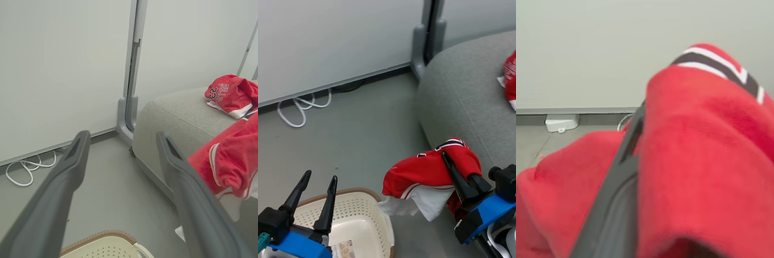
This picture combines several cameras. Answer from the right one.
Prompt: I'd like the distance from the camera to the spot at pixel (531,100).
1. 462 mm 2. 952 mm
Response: 2. 952 mm

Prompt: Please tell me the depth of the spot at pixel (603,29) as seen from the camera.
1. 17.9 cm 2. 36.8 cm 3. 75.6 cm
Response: 3. 75.6 cm

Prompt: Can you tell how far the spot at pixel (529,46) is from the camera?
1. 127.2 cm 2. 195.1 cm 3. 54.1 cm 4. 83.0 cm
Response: 4. 83.0 cm

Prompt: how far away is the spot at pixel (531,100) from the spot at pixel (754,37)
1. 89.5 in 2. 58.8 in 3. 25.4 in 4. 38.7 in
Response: 3. 25.4 in

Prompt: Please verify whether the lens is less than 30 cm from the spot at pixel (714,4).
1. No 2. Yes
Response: 1. No

